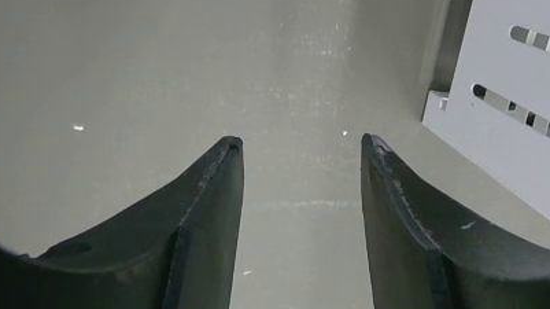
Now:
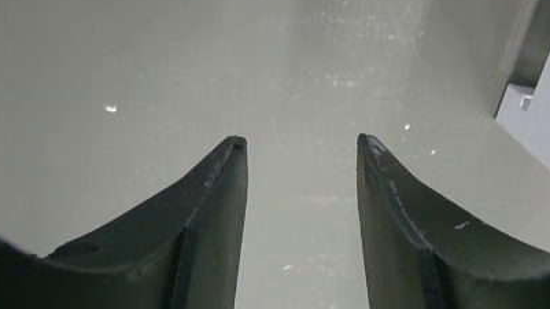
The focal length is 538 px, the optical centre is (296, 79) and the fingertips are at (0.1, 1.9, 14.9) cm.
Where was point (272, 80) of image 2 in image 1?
[222, 95]
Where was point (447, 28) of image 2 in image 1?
[371, 43]
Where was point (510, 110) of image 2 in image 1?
[433, 113]
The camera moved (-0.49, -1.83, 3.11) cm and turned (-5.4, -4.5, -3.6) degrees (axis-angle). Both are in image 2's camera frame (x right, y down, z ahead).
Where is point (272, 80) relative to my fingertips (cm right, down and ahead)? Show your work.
In image 1: (222, 95)
Lens distortion: small
With the camera's turn undone = (222, 95) rotated by (5.4, 4.5, 3.6) degrees = (265, 41)
Shift in y = 41 − 80 = -39 px
Pixels from centre = 41 − 79 = -38 px
Depth = (focal length × move down − pixels from centre × move ahead) / shift = (538 × (-1.83) − (-38) × 3.11) / (-39) = (-984.54 − (-118.18)) / (-39) = -866.36 / (-39) = 22.2 cm
Right of the camera = (x − centre x) × depth / focal length = (272 − 296) × 22.2 / 538 = -1.0 cm
Down from the camera = (y − centre y) × depth / focal length = (80 − 79) × 22.2 / 538 = 0.0 cm
Offset = (right, down, depth) − fingertips = (-1.0, 0.0, 22.2) − (0.1, 1.9, 14.9) = (-1.1, -1.9, 7.3) cm
Between the fingers? no
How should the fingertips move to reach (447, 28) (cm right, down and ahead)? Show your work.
In image 1: (371, 43)
Lens distortion: small
With the camera's turn undone = (371, 43) rotated by (5.4, 4.5, 3.6) degrees = (419, -3)
Shift in y = -3 − 28 = -31 px
Pixels from centre = -3 − 79 = -82 px
Depth = (focal length × move down − pixels from centre × move ahead) / shift = (538 × (-1.83) − (-82) × 3.11) / (-31) = (-984.54 − (-255.02)) / (-31) = -729.52 / (-31) = 23.5 cm
Right of the camera = (x − centre x) × depth / focal length = (447 − 296) × 23.5 / 538 = 6.6 cm
Down from the camera = (y − centre y) × depth / focal length = (28 − 79) × 23.5 / 538 = -2.2 cm
Offset = (right, down, depth) − fingertips = (6.6, -2.2, 23.5) − (0.1, 1.9, 14.9) = (6.5, -4.1, 8.6) cm
Between the fingers? no
